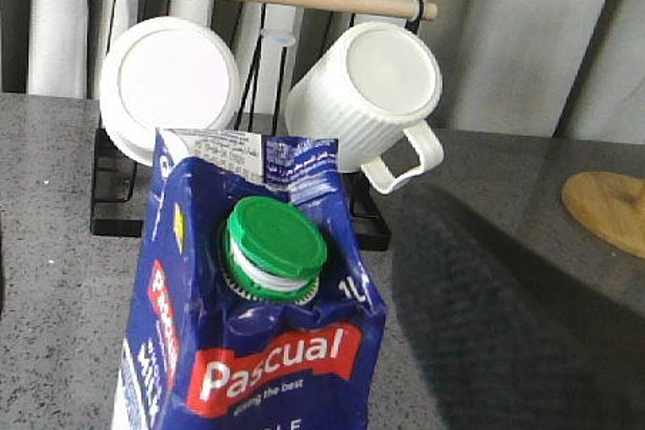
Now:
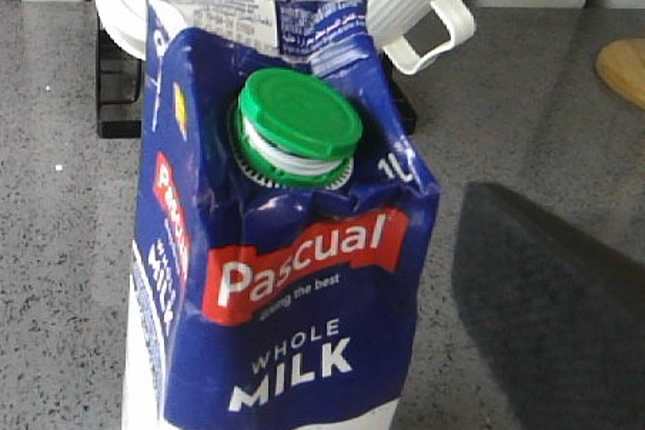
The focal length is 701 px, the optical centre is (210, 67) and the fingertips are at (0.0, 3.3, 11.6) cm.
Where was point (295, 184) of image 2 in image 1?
[270, 298]
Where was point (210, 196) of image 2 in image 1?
[200, 304]
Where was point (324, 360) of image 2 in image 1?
out of view
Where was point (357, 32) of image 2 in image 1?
[328, 168]
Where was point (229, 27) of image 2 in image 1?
[223, 157]
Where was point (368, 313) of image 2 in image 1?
[326, 416]
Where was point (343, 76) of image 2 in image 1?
[315, 205]
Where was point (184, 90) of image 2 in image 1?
[184, 210]
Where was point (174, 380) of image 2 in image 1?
out of view
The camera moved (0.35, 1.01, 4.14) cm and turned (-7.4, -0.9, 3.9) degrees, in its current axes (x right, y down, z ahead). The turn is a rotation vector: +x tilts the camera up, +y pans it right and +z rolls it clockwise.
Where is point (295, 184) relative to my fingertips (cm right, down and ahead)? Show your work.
Match in image 1: (270, 298)
Lens distortion: small, but the point shifts too little to triangulate reliably
Estimated depth ≈ 16.4 cm
Right of the camera = (x - centre x) · depth / focal length = (295 - 210) · 16.4 / 701 = 2.0 cm
Down from the camera = (y - centre y) · depth / focal length = (184 - 67) · 16.4 / 701 = 2.7 cm
Offset = (right, down, depth) - fingertips = (2.0, 2.7, 16.4) - (0.0, 3.3, 11.6) = (2.0, -0.6, 4.8) cm
Would closing now pinch that exact spot? no
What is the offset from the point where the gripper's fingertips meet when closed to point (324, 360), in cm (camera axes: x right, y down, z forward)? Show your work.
Match in image 1: out of view, so can't triangulate
Estimated depth ≈ 18.4 cm
Right of the camera = (x - centre x) · depth / focal length = (324 - 210) · 18.4 / 701 = 3.0 cm
Down from the camera = (y - centre y) · depth / focal length = (360 - 67) · 18.4 / 701 = 7.7 cm
Offset = (right, down, depth) - fingertips = (3.0, 7.7, 18.4) - (0.0, 3.3, 11.6) = (3.0, 4.4, 6.8) cm
Would closing now pinch that exact spot? no
